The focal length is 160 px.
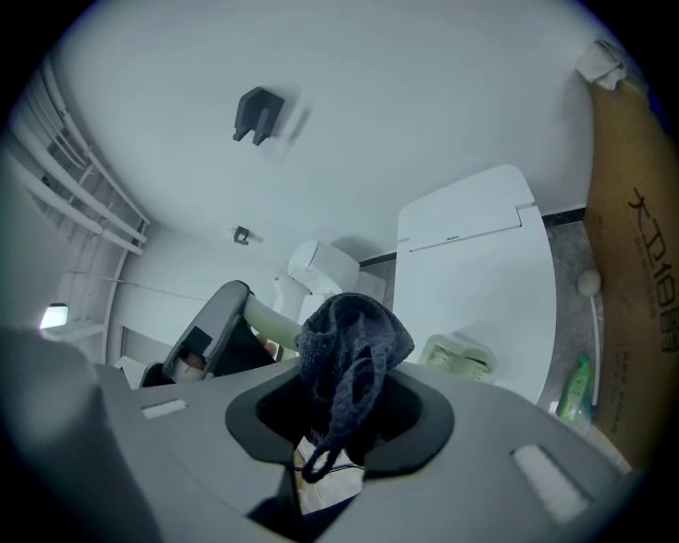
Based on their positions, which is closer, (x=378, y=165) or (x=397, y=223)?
(x=378, y=165)

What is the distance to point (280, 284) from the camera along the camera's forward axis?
1.749 meters

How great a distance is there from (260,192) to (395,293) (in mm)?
853

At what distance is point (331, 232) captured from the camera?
1.044 m

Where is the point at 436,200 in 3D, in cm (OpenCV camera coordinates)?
(29.8, -23.0, 41.6)

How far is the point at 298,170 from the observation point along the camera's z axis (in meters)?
0.598

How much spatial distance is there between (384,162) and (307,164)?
30.6cm

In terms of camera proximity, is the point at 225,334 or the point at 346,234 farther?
the point at 346,234

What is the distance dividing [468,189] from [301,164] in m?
0.598

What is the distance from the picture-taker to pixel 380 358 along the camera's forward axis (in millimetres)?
73

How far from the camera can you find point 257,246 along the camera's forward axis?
5.358ft

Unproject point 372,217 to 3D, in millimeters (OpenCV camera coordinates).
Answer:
(179, -307, 800)

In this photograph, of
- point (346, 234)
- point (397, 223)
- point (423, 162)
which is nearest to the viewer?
point (423, 162)

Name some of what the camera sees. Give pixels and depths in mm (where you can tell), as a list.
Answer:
- handle (267, 316): 137 mm
- green bottle (577, 388)
- dark blue knitted cloth (350, 342): 83 mm

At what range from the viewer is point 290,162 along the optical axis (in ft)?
1.856

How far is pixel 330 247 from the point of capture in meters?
0.881

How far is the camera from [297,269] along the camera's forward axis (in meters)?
0.971

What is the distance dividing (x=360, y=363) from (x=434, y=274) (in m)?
0.389
